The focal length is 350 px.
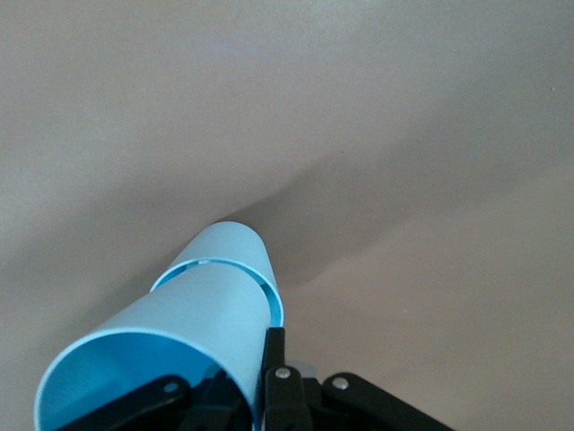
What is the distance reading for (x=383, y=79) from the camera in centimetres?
23.3

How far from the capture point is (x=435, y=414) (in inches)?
13.25

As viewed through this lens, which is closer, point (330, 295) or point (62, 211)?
point (62, 211)

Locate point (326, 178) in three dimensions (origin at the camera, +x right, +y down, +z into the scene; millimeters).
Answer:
(27, -28, 254)

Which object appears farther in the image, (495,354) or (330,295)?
(495,354)

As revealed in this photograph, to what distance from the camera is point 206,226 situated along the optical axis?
0.843 ft

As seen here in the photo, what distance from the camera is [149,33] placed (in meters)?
0.214

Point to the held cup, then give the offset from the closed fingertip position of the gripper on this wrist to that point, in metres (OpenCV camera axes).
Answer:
(180, 333), offset (-0.023, -0.023, -0.055)

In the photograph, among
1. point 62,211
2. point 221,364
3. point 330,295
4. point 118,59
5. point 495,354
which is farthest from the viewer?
point 495,354

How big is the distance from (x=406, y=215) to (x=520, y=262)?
11.1cm

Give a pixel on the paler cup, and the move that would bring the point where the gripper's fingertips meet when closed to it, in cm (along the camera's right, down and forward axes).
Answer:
(240, 245), offset (-1.7, -4.3, 3.9)

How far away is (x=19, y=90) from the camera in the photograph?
22.0 cm

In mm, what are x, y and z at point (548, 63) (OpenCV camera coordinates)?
(177, -105, 235)

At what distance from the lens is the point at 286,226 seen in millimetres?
264

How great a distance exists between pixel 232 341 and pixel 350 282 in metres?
0.178

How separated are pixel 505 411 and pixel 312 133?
0.327 m

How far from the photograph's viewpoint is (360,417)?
9.6 centimetres

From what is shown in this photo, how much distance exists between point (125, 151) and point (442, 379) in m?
0.335

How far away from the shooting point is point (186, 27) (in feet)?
0.706
